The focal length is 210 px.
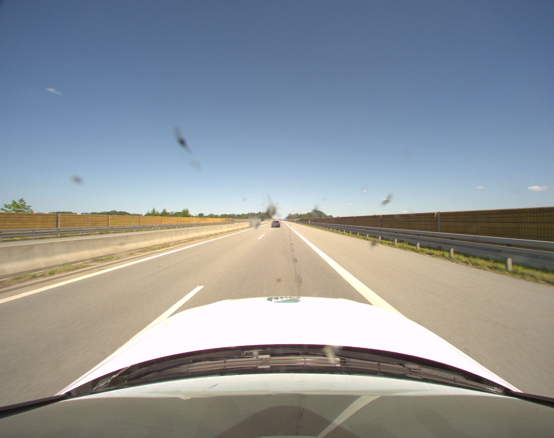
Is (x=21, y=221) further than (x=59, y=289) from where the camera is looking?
Yes

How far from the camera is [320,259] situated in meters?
7.96

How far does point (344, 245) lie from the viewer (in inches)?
477

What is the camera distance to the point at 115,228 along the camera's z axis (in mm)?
25996

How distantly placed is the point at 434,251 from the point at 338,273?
21.0 feet

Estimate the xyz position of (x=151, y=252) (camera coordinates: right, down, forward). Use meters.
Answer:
(-6.39, 1.66, 10.21)

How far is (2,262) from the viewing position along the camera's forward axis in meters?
5.51

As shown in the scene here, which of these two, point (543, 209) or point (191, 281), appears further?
point (543, 209)

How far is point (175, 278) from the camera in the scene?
5.49m

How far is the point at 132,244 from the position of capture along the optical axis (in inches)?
404

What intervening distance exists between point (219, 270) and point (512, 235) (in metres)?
10.1

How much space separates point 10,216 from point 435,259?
29.7 metres

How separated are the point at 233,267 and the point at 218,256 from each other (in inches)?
94.9

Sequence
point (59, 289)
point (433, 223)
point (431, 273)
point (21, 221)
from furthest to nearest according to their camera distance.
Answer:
point (21, 221), point (433, 223), point (431, 273), point (59, 289)

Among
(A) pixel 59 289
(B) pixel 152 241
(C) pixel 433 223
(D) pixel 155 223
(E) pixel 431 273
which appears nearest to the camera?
(A) pixel 59 289

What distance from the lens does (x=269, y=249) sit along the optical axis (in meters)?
10.8

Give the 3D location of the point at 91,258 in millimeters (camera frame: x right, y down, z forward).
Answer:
(-7169, 1520, 7860)

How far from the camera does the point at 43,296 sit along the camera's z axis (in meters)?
4.32

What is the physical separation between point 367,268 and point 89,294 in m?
6.95

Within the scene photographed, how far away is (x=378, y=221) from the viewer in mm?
17329

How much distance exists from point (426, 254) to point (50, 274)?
42.8 ft

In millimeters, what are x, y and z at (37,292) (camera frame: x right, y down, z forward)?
(-5361, 1624, 4568)
